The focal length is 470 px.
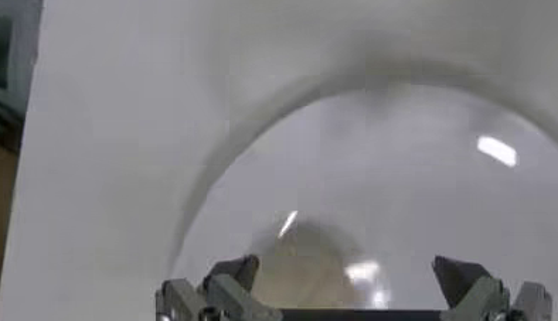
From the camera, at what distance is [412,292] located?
12.92 inches

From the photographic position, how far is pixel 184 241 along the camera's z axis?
0.315 meters

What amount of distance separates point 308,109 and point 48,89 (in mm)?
183

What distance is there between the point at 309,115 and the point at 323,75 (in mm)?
38

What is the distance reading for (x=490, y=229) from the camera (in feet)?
1.069

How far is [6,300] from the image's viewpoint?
0.337 m

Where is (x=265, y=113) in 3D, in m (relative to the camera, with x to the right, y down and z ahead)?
(-0.009, -0.034, 0.336)

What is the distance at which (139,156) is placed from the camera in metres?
0.338

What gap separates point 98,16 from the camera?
34.2cm

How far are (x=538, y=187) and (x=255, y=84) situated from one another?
21.8 centimetres

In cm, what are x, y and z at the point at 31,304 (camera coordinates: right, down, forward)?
(-16.9, 9.9, 33.7)

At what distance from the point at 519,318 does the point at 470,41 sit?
24.2cm

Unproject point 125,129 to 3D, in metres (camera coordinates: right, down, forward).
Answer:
(-0.107, -0.022, 0.339)

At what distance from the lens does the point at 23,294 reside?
0.337 meters

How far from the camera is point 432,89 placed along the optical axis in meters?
0.319

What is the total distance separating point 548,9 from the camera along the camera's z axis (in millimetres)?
332

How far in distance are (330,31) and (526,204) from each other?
190 mm

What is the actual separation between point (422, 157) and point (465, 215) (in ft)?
0.175
